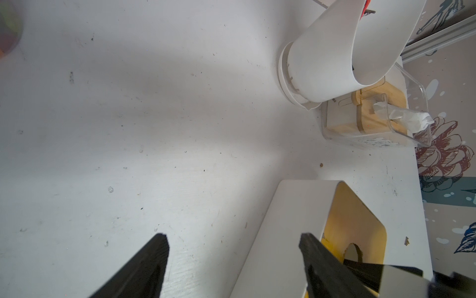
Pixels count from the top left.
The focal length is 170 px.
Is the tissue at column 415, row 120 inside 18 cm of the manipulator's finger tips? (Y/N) N.
